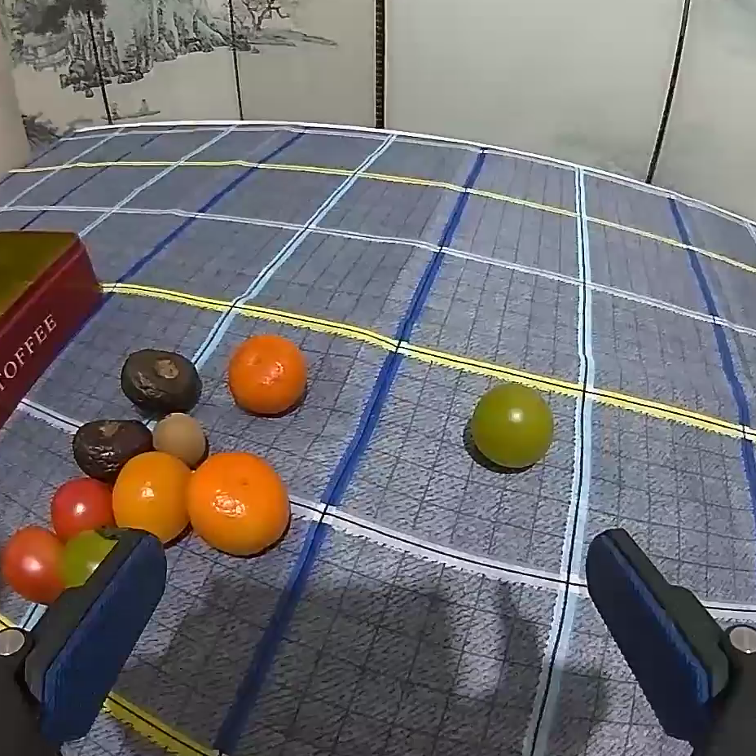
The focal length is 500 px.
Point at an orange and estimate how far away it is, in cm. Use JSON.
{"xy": [236, 490], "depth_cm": 17.6}
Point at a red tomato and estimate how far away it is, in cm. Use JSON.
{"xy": [32, 552], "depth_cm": 15.6}
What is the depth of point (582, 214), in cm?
39.0
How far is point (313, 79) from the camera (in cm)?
88.1
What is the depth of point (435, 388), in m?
0.252
